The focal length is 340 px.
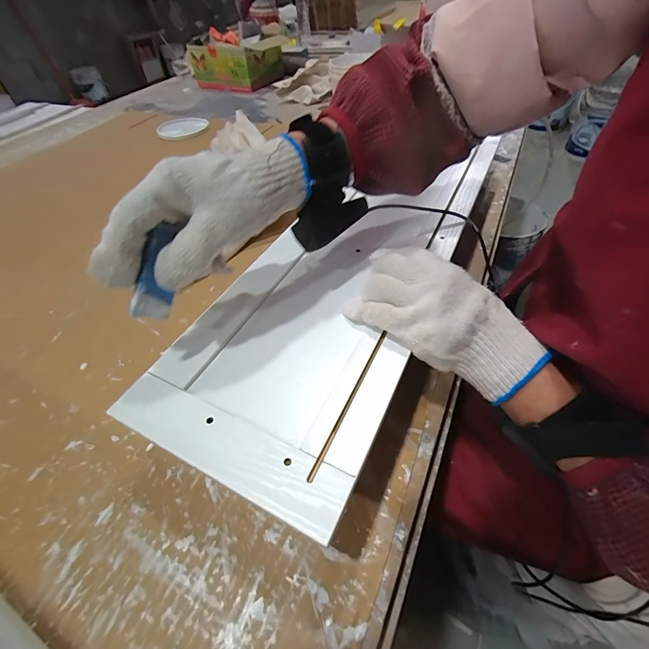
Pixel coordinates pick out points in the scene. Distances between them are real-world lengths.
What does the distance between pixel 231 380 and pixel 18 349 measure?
297 mm

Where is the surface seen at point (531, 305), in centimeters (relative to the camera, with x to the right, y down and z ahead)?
(19.0, -1.8, 30.8)

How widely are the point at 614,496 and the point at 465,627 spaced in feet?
2.809

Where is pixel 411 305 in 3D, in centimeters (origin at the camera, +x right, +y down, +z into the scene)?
(6.5, -1.5, 25.2)

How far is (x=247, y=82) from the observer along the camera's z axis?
1.059 metres

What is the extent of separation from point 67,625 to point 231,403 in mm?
177

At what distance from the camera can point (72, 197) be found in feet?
3.013

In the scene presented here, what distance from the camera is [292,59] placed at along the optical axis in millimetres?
1132

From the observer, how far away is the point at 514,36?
0.214m

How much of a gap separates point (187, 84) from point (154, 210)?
1.300 metres

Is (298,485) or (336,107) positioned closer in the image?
(298,485)

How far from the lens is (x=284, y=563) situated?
0.782 feet

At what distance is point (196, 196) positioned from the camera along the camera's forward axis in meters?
0.209

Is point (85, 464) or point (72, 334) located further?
point (72, 334)

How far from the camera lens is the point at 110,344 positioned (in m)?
0.385

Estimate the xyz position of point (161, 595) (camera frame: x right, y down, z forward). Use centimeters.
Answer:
(-11.2, 18.6, 23.0)

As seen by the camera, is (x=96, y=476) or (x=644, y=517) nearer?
(x=644, y=517)

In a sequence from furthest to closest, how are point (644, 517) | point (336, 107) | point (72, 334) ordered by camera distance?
1. point (72, 334)
2. point (336, 107)
3. point (644, 517)

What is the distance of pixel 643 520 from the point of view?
184 millimetres

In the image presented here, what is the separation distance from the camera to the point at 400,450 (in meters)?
0.286

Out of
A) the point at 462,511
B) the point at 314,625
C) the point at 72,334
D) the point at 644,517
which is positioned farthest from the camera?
the point at 72,334

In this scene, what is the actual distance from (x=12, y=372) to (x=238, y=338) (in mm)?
274

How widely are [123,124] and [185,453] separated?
1042 millimetres
